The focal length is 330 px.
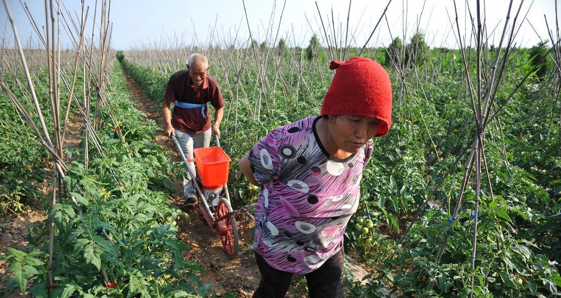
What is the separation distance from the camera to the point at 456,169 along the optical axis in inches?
122

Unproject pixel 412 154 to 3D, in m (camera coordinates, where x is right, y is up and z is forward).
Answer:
(1.37, -0.05, 3.41)

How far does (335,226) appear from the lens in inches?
60.7

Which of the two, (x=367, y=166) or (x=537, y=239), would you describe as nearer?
(x=537, y=239)

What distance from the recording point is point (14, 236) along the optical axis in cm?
304

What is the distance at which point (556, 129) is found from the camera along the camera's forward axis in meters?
4.10

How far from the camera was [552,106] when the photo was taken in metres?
4.58

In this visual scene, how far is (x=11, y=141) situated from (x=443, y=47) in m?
9.54

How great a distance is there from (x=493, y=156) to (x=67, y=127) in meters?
7.60

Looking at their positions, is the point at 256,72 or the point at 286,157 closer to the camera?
the point at 286,157

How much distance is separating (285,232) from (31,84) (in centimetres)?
124

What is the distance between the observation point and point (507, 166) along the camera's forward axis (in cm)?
291

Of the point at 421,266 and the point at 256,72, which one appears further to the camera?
the point at 256,72

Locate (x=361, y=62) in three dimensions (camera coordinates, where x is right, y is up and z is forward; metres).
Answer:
(0.30, 0.32, 1.22)

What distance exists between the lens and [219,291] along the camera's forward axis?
253cm

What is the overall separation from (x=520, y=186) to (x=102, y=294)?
2940 mm

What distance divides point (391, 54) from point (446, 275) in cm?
1047

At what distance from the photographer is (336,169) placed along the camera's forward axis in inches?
54.8

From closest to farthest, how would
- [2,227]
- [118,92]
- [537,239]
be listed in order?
[537,239] < [2,227] < [118,92]

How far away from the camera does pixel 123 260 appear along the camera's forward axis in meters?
1.60

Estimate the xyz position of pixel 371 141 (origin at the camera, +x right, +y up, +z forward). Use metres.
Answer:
(0.44, 0.03, 1.61)

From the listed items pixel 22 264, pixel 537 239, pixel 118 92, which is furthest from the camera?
pixel 118 92

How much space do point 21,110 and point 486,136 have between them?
5.03 metres
